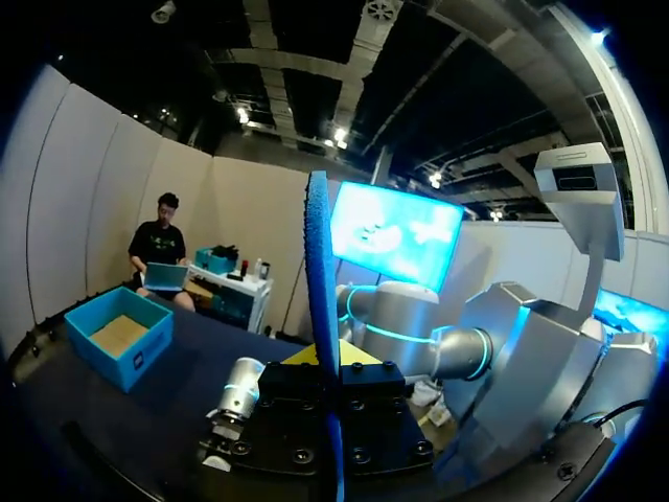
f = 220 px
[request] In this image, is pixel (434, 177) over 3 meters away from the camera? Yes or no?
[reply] yes
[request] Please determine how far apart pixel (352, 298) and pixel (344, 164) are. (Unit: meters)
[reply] 6.01 meters
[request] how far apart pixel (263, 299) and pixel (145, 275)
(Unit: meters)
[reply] 1.12 meters
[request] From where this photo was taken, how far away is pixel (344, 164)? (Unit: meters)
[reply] 5.92 meters
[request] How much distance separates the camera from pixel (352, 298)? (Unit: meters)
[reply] 0.57 meters
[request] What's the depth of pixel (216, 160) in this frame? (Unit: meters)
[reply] 2.40 meters
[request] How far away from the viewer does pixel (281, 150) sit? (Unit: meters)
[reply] 5.86 meters
